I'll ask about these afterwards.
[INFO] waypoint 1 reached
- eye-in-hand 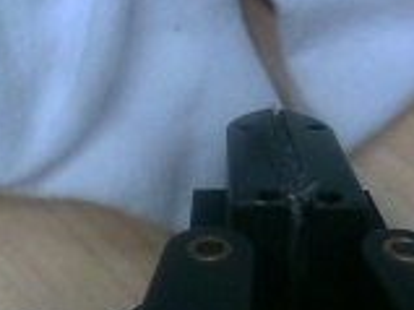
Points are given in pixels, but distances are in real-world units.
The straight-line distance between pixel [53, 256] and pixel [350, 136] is 0.065 m.
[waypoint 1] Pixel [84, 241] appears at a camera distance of 0.111 m.
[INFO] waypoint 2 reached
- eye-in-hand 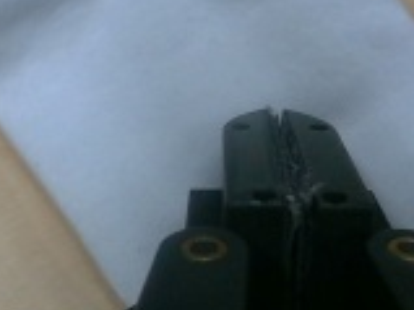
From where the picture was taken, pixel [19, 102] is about 0.117 m away.
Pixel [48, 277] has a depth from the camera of 0.108 m.
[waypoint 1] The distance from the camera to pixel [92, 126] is 0.094 m.
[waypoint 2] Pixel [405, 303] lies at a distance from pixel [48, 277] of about 0.070 m.
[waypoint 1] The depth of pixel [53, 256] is 0.109 m.
